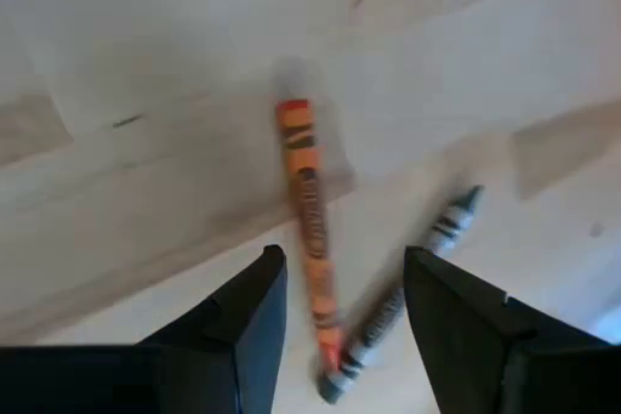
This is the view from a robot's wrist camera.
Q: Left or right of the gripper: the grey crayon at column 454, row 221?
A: Right.
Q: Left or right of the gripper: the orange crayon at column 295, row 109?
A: Left.
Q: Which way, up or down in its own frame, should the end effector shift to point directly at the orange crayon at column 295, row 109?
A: Up.
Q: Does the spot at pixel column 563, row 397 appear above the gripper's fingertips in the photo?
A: No.
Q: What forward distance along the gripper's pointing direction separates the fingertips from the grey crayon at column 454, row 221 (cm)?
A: 3.6 cm.
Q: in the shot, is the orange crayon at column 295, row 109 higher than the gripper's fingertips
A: Yes.
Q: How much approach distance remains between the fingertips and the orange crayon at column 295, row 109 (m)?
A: 0.018 m.
